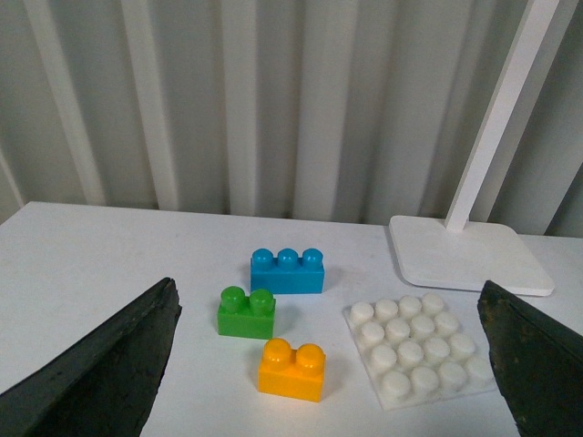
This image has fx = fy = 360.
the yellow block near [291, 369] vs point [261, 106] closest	the yellow block near [291, 369]
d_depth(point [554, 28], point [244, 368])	105 millimetres
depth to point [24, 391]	60 millimetres
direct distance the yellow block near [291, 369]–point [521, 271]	406 millimetres
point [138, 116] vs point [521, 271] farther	point [138, 116]
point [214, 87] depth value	603 millimetres
